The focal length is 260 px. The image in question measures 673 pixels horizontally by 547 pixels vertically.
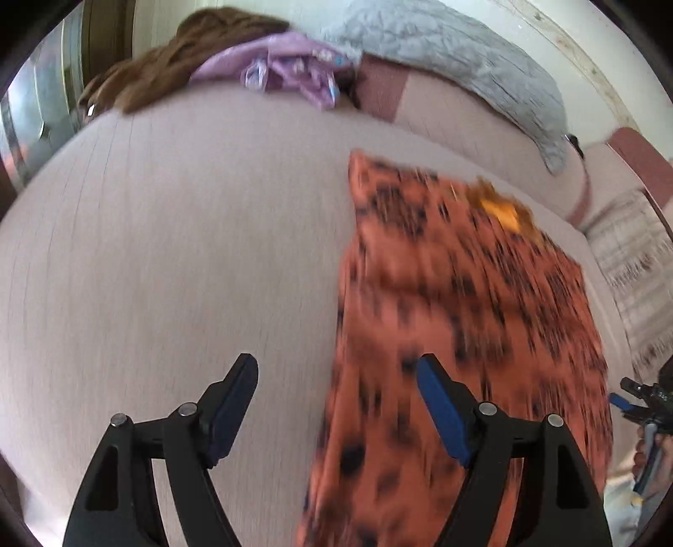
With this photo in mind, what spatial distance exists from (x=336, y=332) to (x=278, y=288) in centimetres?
4.9

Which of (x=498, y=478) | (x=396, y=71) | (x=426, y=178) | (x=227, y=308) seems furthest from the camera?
(x=396, y=71)

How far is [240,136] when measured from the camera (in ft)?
0.860

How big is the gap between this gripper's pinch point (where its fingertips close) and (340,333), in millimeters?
34

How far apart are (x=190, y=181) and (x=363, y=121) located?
31.2cm

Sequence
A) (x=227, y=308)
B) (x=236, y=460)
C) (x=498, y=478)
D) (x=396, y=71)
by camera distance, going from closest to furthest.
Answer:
(x=498, y=478)
(x=236, y=460)
(x=227, y=308)
(x=396, y=71)

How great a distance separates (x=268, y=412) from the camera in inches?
5.14

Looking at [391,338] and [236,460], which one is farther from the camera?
[391,338]

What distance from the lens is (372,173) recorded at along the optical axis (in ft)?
0.817

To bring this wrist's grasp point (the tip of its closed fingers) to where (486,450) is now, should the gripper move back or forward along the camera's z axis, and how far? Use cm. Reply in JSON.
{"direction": "back", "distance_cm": 7.9}

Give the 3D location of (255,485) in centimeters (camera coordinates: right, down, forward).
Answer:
(-4.3, 10.7, 10.6)

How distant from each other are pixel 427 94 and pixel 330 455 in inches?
23.34

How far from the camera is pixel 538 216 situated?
409 mm

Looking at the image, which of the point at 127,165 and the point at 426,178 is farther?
the point at 426,178

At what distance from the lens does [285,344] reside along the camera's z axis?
0.505 ft

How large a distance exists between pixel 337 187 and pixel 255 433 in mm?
226

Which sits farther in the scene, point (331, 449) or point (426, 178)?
point (426, 178)

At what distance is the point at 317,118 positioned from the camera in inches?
13.36

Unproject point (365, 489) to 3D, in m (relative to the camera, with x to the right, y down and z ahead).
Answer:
(0.018, 0.115, 0.115)

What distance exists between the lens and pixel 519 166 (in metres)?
0.462

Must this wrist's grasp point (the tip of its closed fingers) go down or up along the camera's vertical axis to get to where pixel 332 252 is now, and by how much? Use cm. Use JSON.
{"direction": "up", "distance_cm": 6.2}

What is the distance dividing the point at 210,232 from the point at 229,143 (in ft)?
0.479

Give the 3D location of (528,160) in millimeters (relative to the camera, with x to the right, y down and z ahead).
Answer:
(471, -307, 444)

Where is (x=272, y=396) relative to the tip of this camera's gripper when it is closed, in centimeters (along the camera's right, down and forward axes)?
(-3.5, 2.7, 0.5)

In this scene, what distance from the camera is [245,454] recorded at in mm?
114

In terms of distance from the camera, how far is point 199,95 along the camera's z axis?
322 mm

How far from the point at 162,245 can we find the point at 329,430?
17.1cm
